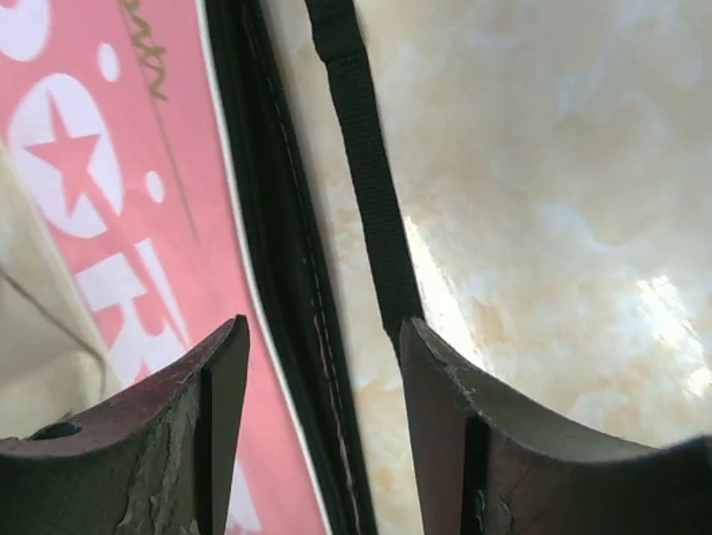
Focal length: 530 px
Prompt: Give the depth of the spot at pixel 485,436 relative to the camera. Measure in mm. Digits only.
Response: 75

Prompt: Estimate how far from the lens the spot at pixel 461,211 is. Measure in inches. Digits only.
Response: 7.9

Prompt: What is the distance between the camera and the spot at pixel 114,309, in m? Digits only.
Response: 0.322

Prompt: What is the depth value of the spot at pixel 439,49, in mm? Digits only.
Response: 185

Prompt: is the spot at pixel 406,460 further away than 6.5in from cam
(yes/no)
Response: Yes.

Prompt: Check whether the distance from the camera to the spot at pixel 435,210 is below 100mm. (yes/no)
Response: No.

